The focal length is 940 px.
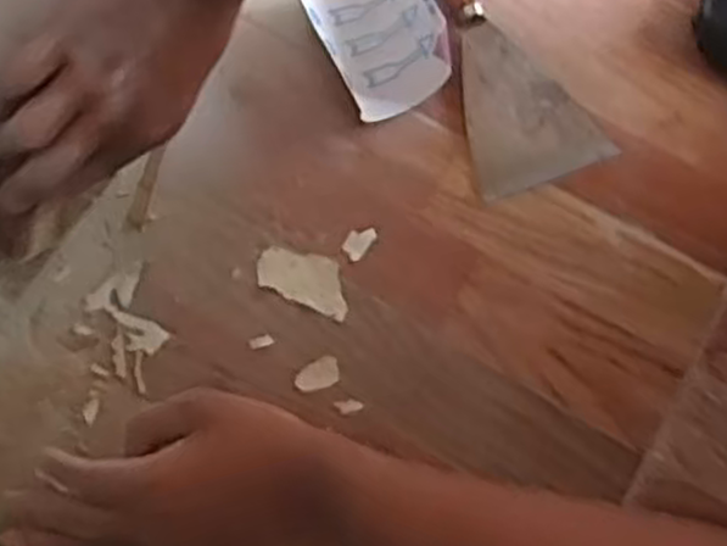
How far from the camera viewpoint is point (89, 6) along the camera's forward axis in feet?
1.389

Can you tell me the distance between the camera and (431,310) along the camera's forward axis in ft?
1.754

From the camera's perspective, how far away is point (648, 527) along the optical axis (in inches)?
13.42

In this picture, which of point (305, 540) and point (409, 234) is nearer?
point (305, 540)

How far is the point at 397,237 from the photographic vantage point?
1.795 feet

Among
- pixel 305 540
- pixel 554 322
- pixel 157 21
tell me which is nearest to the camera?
pixel 157 21

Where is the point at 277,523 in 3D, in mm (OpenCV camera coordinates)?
(-43, 124, 480)

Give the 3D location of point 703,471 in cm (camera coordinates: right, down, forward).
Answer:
(18.0, 10.4, 50.3)

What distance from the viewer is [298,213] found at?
21.73 inches

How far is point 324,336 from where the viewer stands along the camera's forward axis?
528 millimetres

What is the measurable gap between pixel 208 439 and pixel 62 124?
0.538ft

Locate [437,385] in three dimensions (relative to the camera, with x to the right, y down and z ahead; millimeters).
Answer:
(41, 61, 521)

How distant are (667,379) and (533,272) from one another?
93mm

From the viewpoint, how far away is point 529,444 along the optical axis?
508 millimetres

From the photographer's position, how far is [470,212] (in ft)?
1.813

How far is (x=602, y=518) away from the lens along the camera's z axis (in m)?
0.356

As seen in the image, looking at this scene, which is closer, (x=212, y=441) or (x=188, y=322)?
(x=212, y=441)

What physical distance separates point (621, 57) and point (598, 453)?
0.246 meters

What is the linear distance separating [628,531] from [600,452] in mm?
170

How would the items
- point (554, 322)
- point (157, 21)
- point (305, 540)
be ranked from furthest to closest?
point (554, 322), point (305, 540), point (157, 21)

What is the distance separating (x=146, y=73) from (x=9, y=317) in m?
0.177

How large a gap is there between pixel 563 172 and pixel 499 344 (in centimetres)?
11.4

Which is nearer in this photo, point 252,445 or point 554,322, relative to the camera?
point 252,445
